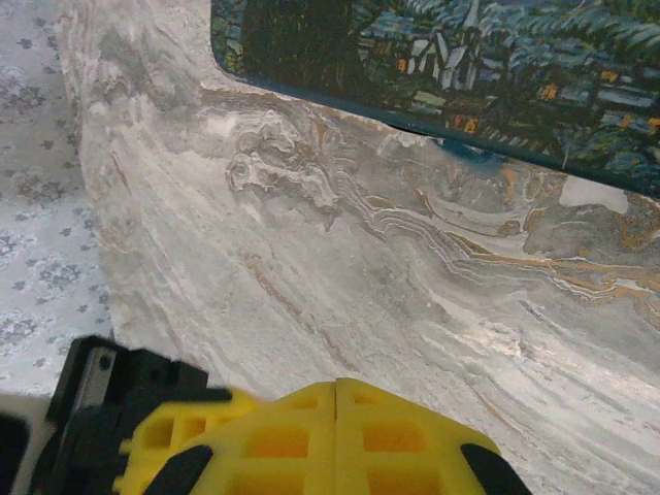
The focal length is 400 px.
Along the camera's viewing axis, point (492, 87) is 8.7 centimetres out.
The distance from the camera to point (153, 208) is 37.9 centimetres.
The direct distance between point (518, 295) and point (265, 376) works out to 21.6 centimetres.
